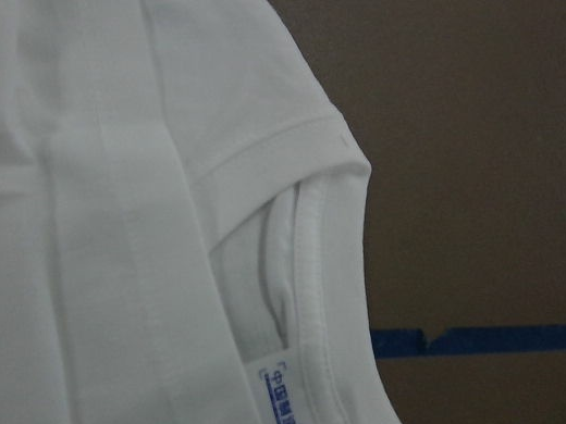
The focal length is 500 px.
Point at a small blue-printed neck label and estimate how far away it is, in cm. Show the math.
Pixel: (275, 378)
Edge pixels: (258, 410), (305, 396)
Apparent size = √((305 − 258)² + (410 − 396)²) = 49 px
True size ≈ 1.6 cm
Distance = focal length × true size ÷ apparent size = 500 × 1.6 ÷ 49 = 16.3 cm
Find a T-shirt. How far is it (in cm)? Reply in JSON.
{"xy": [157, 174], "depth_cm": 17.0}
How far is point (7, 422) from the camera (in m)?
0.134
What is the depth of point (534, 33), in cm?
26.1
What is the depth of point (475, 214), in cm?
21.3
